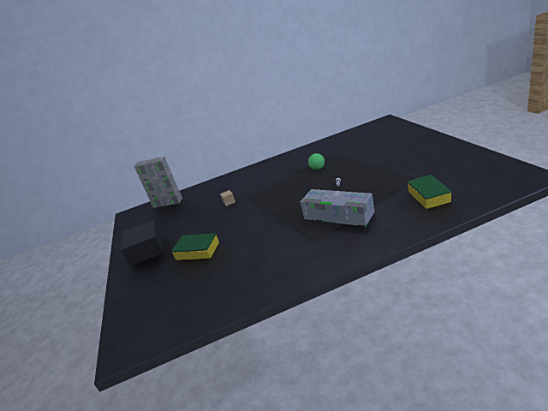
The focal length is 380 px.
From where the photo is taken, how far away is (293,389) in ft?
5.36

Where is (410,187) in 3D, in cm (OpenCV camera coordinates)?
(37.4, -5.0, 103.1)

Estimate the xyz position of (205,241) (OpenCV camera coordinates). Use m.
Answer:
(-0.189, 0.098, 1.034)

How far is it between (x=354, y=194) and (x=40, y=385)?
202.8cm

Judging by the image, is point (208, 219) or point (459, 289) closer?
point (208, 219)

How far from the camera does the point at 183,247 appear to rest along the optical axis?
1.03 m

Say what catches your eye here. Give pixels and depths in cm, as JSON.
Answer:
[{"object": "sponge", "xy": [195, 247], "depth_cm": 102.0}, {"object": "box", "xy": [158, 181], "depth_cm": 132.1}]

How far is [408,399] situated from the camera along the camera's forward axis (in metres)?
1.48

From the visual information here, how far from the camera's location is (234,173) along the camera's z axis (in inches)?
57.98

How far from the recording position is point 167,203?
1364 millimetres

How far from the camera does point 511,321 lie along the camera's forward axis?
5.433ft

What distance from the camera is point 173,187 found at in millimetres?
1335

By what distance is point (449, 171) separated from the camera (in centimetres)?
109.8

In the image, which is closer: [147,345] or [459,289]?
[147,345]

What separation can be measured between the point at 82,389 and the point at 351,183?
1742mm

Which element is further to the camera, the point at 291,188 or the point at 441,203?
the point at 291,188

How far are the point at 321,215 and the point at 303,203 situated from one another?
0.194ft

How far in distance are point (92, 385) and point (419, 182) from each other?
1.88 m
